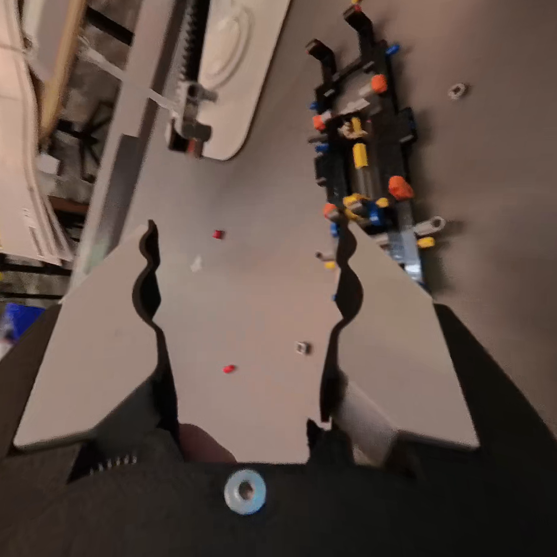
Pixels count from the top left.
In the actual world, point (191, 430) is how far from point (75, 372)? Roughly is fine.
I'd say 5 inches.
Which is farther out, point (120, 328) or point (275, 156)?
Point (275, 156) is further.
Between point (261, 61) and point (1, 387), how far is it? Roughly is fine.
Around 13 inches, point to point.
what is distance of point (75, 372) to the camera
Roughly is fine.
Around 3 inches.
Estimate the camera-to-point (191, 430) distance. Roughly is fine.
Its depth is about 7 inches.
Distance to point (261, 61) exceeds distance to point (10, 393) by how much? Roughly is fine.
Depth difference is 10 inches.
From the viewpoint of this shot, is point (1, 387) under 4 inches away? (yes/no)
Yes
